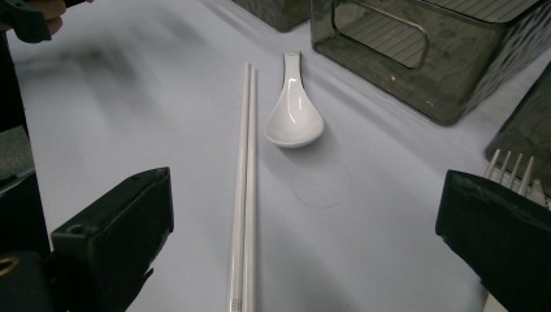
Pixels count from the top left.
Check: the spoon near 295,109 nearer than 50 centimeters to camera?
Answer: Yes
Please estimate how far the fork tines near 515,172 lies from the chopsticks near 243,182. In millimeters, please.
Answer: Approximately 168 millimeters
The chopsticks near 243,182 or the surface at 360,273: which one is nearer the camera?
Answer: The surface at 360,273
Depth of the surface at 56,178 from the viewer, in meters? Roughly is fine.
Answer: Approximately 0.22 meters
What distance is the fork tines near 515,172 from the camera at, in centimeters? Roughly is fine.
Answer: Approximately 17 centimeters
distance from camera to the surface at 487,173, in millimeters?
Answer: Approximately 172 millimeters
